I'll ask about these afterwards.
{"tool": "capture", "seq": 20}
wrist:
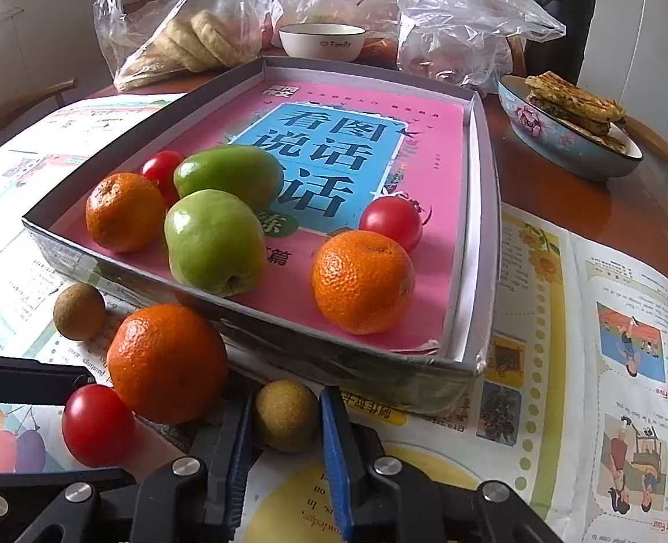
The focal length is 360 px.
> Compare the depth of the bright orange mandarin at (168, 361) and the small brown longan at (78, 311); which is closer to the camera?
The bright orange mandarin
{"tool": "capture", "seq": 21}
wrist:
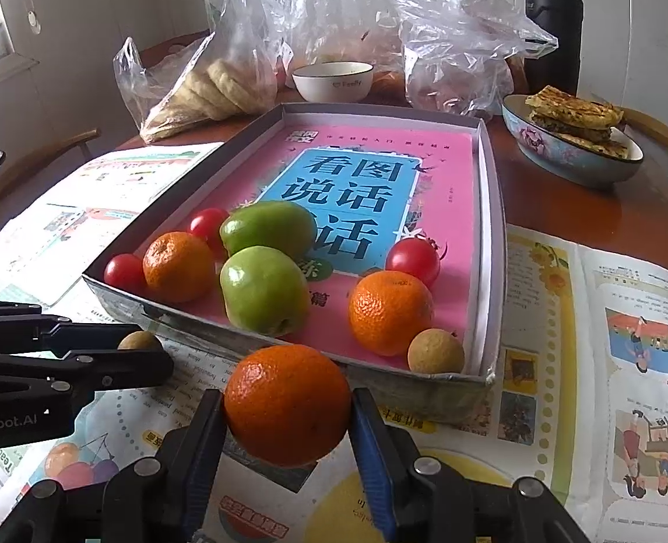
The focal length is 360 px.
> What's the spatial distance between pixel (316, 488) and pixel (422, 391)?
2.3 inches
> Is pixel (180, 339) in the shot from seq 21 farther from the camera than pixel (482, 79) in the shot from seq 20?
No
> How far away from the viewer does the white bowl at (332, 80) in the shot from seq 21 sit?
16.4 inches
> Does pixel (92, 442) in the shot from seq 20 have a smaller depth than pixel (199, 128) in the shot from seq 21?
Yes
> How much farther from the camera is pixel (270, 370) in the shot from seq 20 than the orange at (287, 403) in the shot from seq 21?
1.4 inches
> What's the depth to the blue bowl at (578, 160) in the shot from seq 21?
10.9 inches
